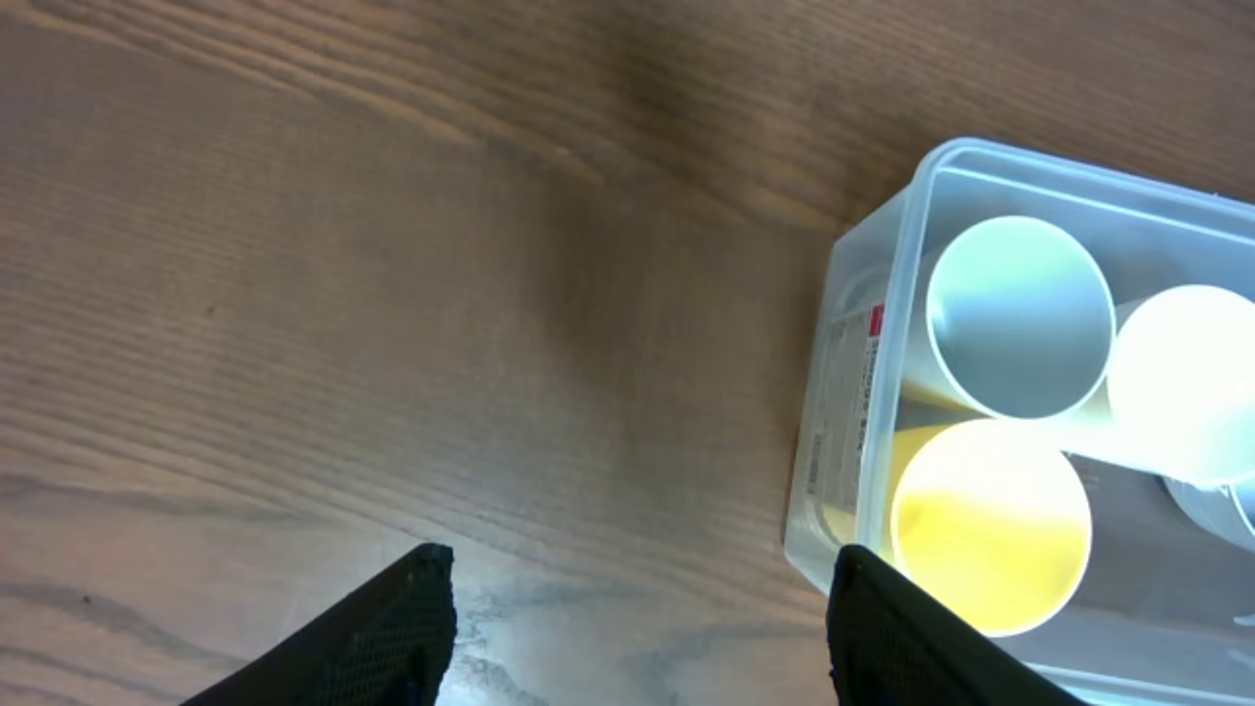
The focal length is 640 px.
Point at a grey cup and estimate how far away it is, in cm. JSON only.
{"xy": [1020, 320], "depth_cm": 25.3}
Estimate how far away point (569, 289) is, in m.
0.30
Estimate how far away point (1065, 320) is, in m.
0.24
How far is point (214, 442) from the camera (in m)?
0.27
